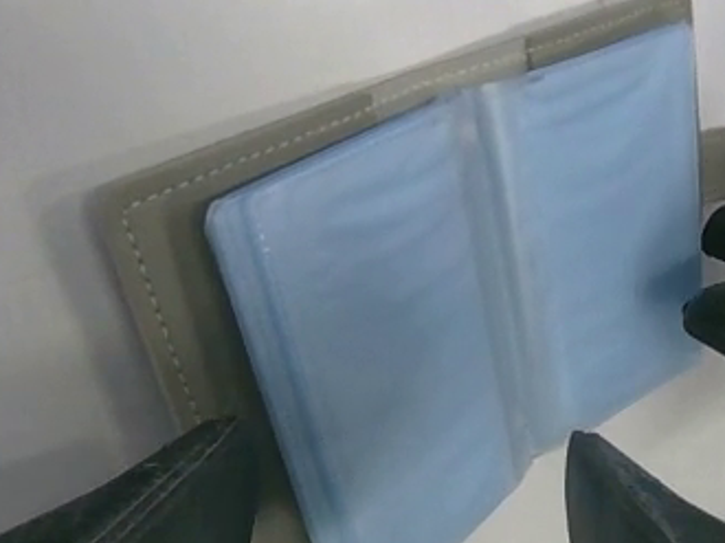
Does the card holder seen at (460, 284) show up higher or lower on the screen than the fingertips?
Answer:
In the photo, the card holder seen at (460, 284) appears higher than the fingertips.
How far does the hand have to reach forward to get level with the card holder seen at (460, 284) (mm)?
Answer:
Something like 46 mm.
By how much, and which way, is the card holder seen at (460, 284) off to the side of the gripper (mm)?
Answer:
It comes to 10 mm to the right.
